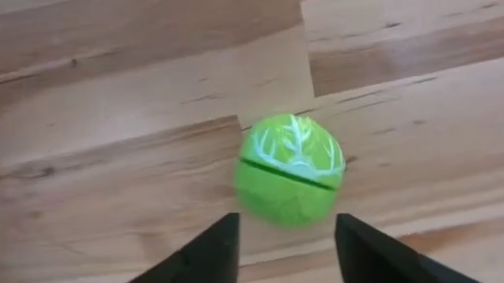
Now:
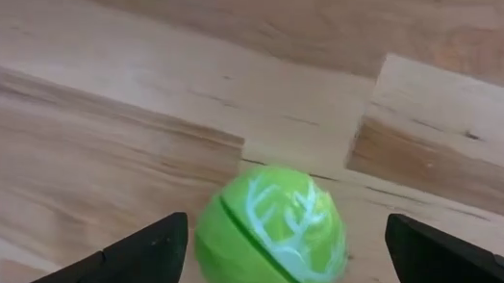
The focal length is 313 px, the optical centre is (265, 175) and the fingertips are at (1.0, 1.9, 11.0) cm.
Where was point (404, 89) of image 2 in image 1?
[326, 19]
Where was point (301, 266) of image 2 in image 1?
[310, 170]
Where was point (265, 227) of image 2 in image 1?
[275, 157]
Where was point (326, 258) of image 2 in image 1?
[326, 158]
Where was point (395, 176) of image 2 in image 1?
[354, 83]
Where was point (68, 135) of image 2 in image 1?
[119, 177]
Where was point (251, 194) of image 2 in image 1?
[257, 143]
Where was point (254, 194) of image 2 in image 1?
[258, 142]
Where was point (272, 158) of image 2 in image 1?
[262, 117]
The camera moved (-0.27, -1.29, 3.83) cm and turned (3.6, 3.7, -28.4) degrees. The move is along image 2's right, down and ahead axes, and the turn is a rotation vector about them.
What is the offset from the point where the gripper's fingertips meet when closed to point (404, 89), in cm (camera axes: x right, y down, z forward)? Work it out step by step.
Match in image 1: (326, 19)
Lens distortion: small
Corrected for the turn = (326, 19) rotated by (-3.6, -3.7, 28.4) degrees = (364, 85)
Shift in x = 364 - 404 = -40 px
Pixels from centre = 364 - 265 = 99 px
Depth = (focal length * move right - pixels from centre * move ahead) / shift = (313 * (-0.27) - 99 * 3.83) / (-40) = (-84.51 - 379.17) / (-40) = -463.68 / (-40) = 11.6 cm
Right of the camera = (x - centre x) * depth / focal length = (404 - 265) * 11.6 / 313 = 5.2 cm
Down from the camera = (y - centre y) * depth / focal length = (89 - 175) * 11.6 / 313 = -3.2 cm
Offset = (right, down, depth) - fingertips = (5.2, -3.2, 11.6) - (1.0, 1.9, 11.0) = (4.2, -5.1, 0.6) cm
Between the fingers? no
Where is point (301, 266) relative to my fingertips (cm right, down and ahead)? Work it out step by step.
Match in image 1: (310, 170)
Lens distortion: small
Corrected for the turn = (310, 170) rotated by (-3.6, -3.7, 28.4) degrees = (283, 206)
Shift in y = 206 - 266 = -60 px
Pixels from centre = 206 - 175 = 31 px
Depth = (focal length * move down - pixels from centre * move ahead) / shift = (313 * (-1.29) - 31 * 3.83) / (-60) = (-403.77 - 118.73) / (-60) = -522.5 / (-60) = 8.7 cm
Right of the camera = (x - centre x) * depth / focal length = (301 - 265) * 8.7 / 313 = 1.0 cm
Down from the camera = (y - centre y) * depth / focal length = (266 - 175) * 8.7 / 313 = 2.5 cm
Offset = (right, down, depth) - fingertips = (1.0, 2.5, 8.7) - (1.0, 1.9, 11.0) = (0.0, 0.6, -2.3) cm
Between the fingers? yes
